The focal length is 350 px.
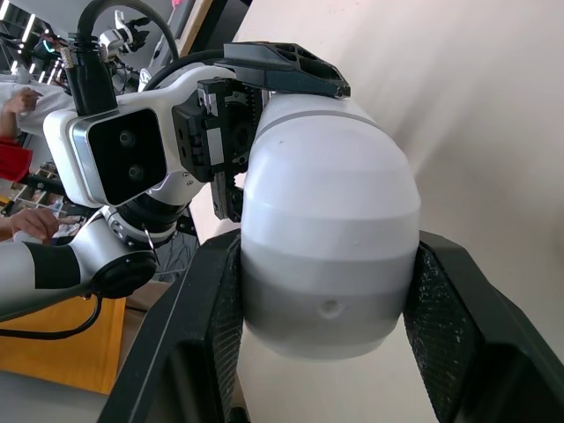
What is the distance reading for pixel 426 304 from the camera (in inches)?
2.92

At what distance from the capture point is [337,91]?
0.119m

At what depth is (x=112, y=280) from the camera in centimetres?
32.6

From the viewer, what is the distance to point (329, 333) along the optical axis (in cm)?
7.8

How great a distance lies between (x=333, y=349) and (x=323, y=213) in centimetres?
3.3

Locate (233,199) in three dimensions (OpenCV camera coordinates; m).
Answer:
(-0.027, -0.007, 0.182)

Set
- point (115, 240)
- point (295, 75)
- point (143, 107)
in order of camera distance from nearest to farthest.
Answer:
point (295, 75) < point (143, 107) < point (115, 240)

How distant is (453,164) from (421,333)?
13.0 centimetres

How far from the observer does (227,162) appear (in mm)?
174

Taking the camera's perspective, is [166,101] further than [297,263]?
Yes

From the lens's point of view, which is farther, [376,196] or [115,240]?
[115,240]

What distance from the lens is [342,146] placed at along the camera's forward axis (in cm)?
8.2

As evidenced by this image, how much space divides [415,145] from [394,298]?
15.7 centimetres

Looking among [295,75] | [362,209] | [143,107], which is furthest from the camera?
[143,107]

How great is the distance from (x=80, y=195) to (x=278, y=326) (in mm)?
135

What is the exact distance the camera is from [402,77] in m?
0.244

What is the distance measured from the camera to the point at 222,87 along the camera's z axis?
157mm

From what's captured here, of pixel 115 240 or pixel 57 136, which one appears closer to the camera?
pixel 57 136

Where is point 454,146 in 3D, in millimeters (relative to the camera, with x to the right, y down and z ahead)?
(92, -35, 185)

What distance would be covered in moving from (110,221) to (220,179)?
206 millimetres

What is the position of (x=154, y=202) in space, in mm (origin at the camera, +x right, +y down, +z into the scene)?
(-118, -9, 314)

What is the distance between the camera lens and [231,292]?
76 millimetres

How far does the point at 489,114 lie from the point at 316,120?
126mm
